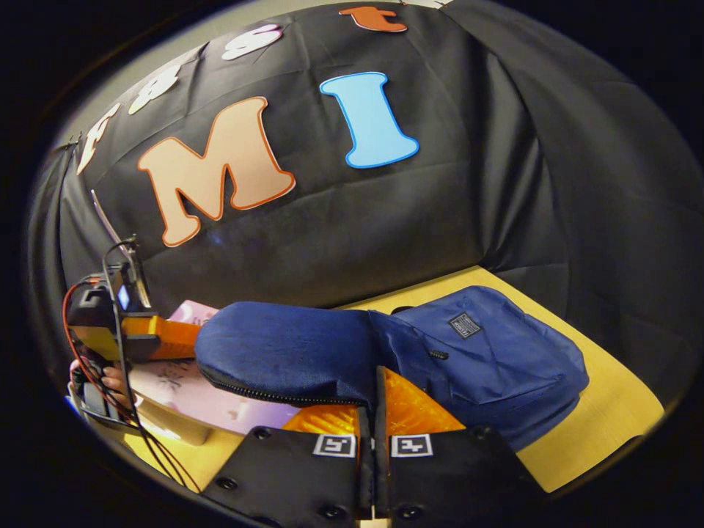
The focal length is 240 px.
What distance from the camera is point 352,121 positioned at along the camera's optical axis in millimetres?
473

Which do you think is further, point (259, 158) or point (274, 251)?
point (274, 251)

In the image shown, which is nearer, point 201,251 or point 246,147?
point 246,147

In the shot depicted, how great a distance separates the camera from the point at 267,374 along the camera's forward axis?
0.099 m

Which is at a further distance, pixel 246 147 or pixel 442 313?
pixel 246 147

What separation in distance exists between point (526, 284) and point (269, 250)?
78.6 centimetres

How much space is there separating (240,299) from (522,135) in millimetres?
1027

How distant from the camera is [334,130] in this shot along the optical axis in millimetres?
478

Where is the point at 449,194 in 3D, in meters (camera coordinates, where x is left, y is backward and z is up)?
(-0.246, -0.540, 0.203)

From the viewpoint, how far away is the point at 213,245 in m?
0.536

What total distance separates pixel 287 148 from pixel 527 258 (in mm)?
778

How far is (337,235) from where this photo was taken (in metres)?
0.558

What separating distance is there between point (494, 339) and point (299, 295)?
49.7cm

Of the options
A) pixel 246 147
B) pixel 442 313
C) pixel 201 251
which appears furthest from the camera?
pixel 201 251

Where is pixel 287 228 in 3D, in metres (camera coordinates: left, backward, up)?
(0.154, -0.542, 0.096)

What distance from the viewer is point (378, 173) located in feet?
1.701

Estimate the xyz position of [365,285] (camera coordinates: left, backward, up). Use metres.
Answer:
(-0.035, -0.612, -0.064)

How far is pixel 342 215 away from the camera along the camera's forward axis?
0.543 meters

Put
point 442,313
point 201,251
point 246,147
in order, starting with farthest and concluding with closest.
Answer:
point 201,251 > point 246,147 > point 442,313

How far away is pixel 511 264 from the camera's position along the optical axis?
1.997 ft

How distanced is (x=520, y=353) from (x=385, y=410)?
198 millimetres

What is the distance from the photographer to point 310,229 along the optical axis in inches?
21.54

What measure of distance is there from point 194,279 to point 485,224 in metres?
0.838
